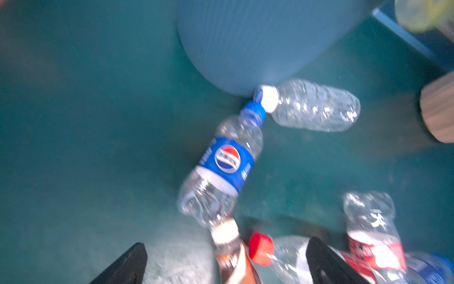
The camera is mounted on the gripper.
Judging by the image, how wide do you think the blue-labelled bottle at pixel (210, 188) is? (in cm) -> Roughly 5.2 cm.
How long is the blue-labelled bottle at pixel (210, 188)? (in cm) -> 14.8 cm, roughly.
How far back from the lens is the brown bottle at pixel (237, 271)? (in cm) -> It's roughly 17.9 cm from the lens.
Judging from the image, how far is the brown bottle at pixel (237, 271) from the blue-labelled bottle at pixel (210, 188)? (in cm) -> It comes to 9.6 cm.
